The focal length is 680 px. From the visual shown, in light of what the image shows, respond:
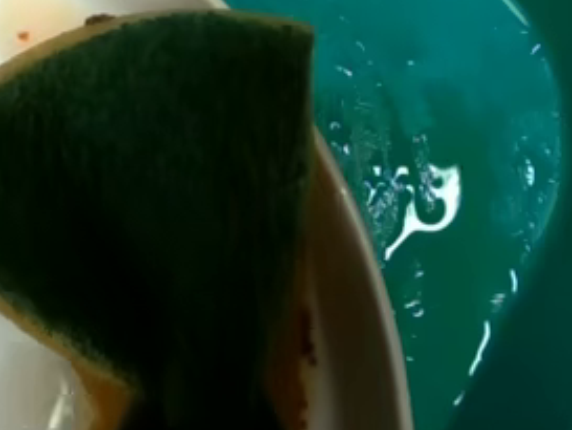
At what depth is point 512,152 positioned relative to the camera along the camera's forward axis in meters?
0.12

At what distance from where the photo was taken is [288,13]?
0.11 meters

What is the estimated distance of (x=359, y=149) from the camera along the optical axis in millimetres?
114

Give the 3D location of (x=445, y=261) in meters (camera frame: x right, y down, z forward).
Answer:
(0.025, 0.007, 0.114)

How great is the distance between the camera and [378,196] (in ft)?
0.37

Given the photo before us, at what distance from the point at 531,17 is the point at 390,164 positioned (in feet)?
0.11

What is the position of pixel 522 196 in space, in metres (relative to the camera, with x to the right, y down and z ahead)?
(0.038, -0.003, 0.115)

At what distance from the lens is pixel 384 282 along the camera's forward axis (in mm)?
113

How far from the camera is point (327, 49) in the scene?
0.11 metres

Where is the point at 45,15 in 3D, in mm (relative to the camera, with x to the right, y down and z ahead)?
(-37, -31, 100)

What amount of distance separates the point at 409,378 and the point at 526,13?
6.3 centimetres

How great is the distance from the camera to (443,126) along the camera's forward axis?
0.12 meters

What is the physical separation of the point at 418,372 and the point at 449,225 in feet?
0.08

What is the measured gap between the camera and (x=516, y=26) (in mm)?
116

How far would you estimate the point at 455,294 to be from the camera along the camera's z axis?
0.374ft
